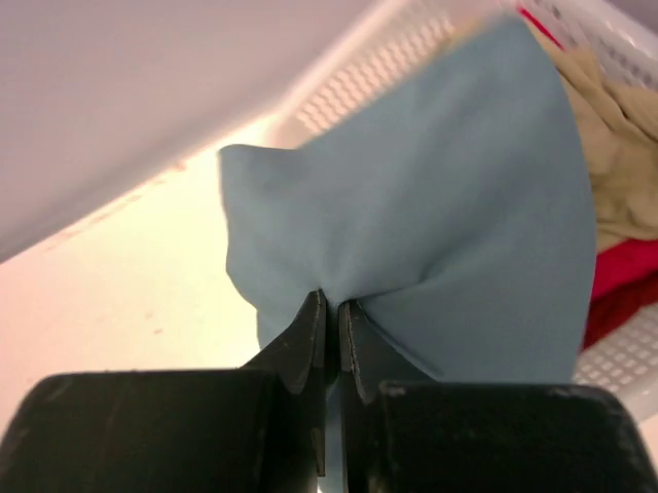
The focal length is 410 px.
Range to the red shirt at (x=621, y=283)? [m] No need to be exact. 0.30m
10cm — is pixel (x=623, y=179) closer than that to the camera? no
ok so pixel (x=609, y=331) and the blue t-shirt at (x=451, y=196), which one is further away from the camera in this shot pixel (x=609, y=331)
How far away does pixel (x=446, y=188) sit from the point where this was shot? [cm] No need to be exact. 15cm
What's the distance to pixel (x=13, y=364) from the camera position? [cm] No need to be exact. 61cm
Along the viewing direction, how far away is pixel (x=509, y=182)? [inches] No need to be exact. 6in
